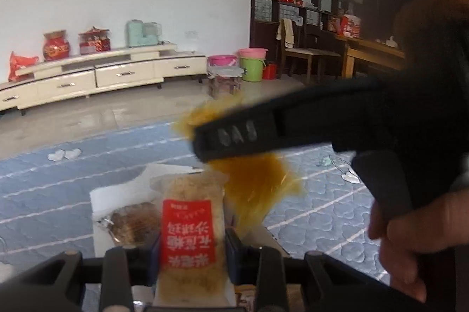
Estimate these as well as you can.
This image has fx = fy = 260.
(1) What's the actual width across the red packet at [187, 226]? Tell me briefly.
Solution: 26 millimeters
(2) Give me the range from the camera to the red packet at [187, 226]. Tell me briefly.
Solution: Estimated at 133 millimeters.
